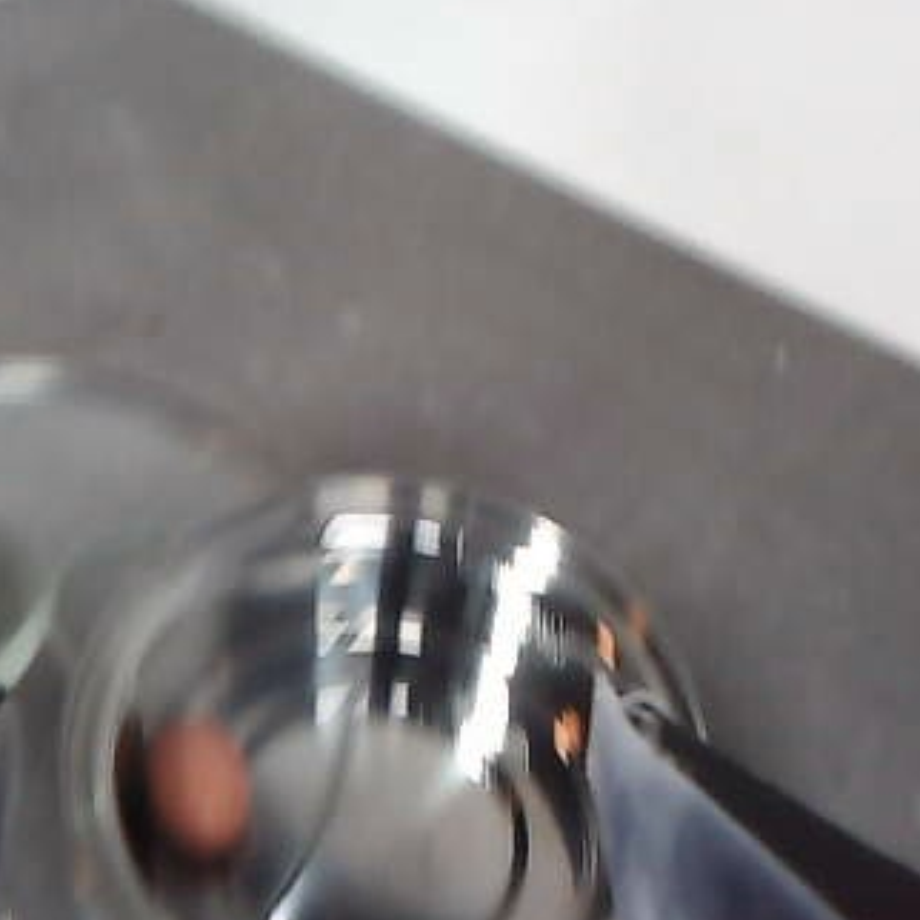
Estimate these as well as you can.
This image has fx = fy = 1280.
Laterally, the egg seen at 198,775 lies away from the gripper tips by 1.9 inches to the left.
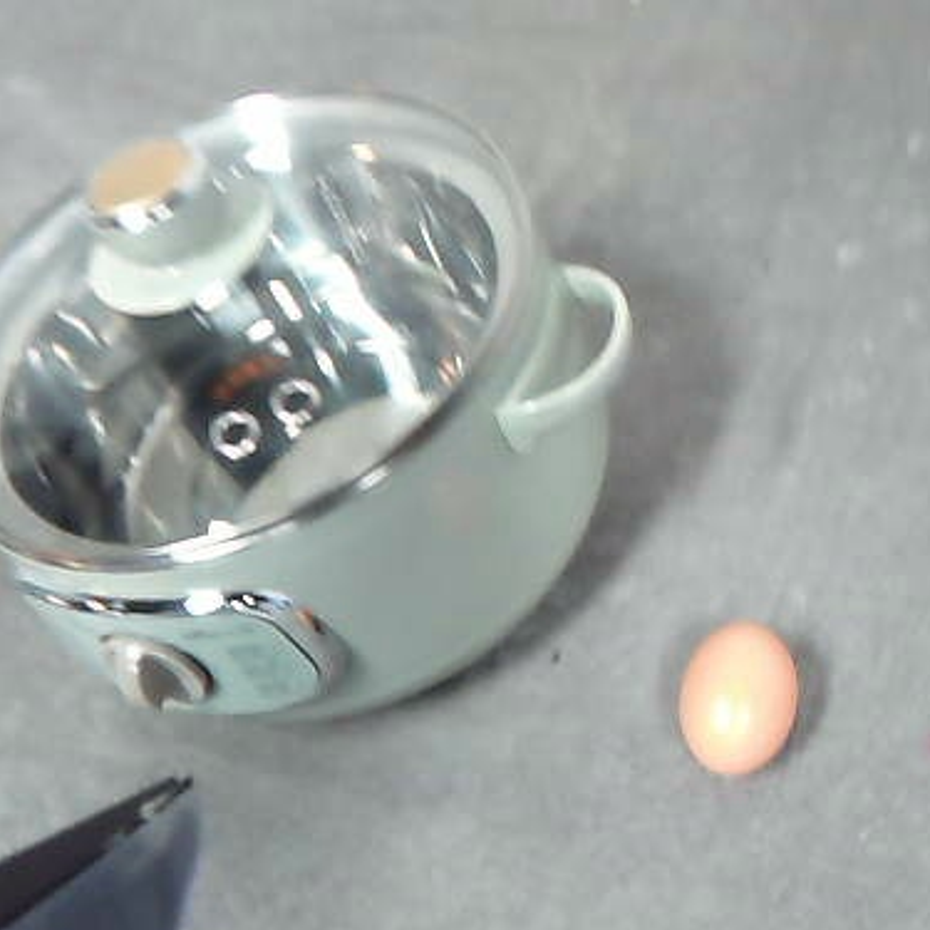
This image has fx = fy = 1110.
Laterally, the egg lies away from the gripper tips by 1.9 inches to the right.
